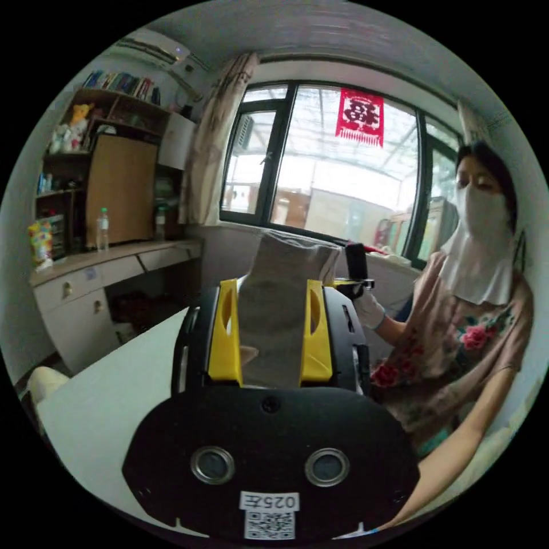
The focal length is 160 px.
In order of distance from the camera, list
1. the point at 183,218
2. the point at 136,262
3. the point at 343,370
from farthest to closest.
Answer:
the point at 183,218 → the point at 136,262 → the point at 343,370

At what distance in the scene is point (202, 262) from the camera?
1393mm

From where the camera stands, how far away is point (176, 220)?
3.700 ft

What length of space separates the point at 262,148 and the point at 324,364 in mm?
1820

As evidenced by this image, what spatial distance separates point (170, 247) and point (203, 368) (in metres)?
1.277

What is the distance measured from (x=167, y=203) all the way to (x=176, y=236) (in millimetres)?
296

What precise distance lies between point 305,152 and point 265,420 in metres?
1.689

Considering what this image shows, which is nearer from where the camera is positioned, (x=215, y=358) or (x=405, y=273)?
(x=215, y=358)

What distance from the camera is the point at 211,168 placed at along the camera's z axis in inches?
37.14

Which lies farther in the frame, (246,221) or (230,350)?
(246,221)

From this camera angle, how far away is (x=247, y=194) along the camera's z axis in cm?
142.6

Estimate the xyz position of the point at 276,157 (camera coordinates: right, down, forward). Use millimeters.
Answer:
(1, -1120, 1219)

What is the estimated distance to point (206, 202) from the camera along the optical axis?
1.031 m

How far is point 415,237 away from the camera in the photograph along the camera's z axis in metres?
1.073

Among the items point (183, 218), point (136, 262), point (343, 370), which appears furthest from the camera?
point (183, 218)

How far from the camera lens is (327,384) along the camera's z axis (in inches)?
2.32

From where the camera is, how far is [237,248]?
4.103 ft

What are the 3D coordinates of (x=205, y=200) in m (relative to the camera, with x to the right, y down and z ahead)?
(-0.520, -0.578, 1.017)

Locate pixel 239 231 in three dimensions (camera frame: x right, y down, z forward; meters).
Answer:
(-0.286, -0.379, 1.201)

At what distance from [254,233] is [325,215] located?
0.664 m

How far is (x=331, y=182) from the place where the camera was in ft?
3.992

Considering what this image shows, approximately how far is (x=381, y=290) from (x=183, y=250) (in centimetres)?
158.6

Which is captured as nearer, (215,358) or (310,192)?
(215,358)
